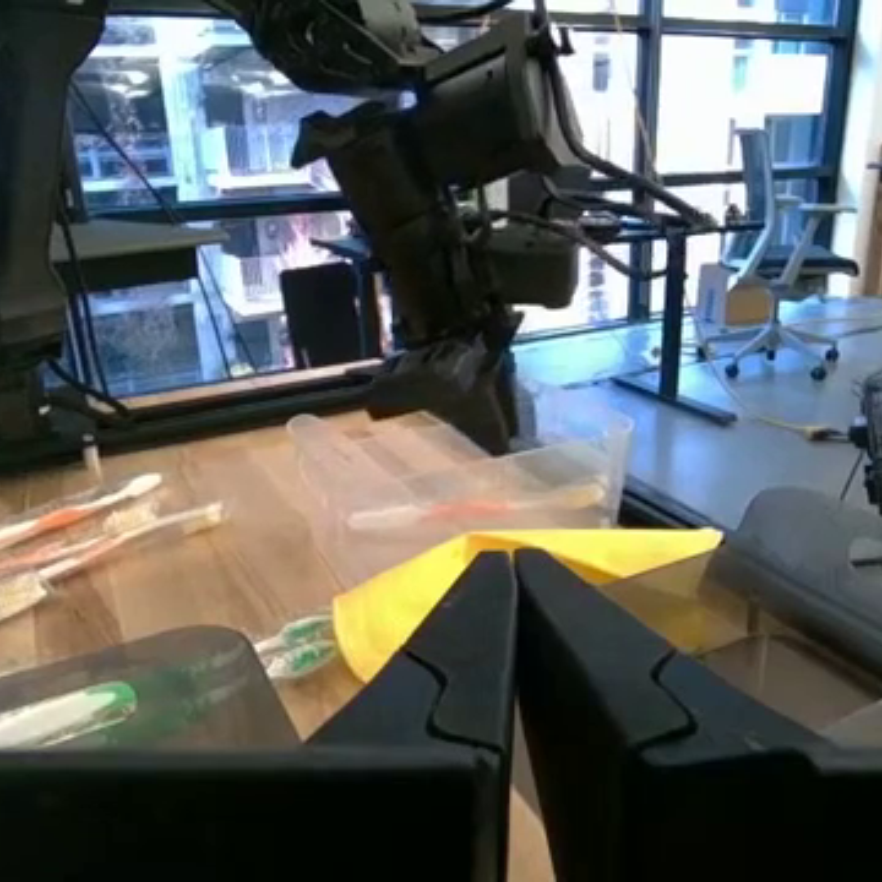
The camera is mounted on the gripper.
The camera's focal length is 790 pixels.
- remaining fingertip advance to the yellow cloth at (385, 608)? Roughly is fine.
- about 24 centimeters
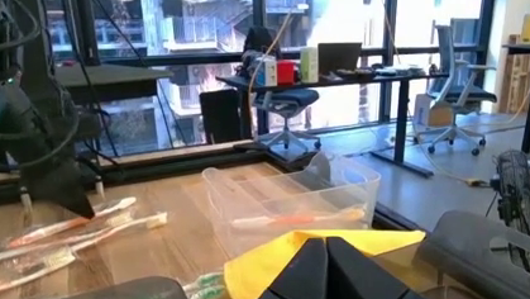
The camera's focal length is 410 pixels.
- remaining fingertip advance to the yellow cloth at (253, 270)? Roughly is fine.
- about 24 centimeters
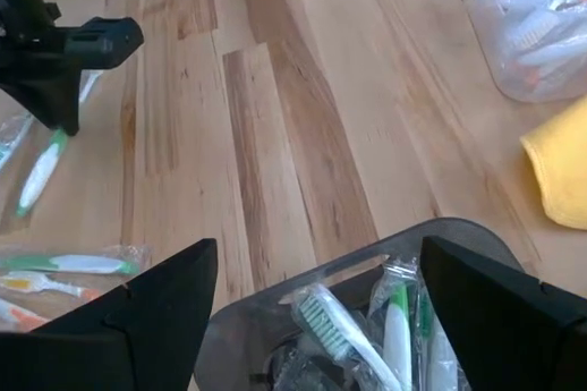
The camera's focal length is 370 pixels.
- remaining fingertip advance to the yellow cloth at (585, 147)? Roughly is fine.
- about 11 centimeters
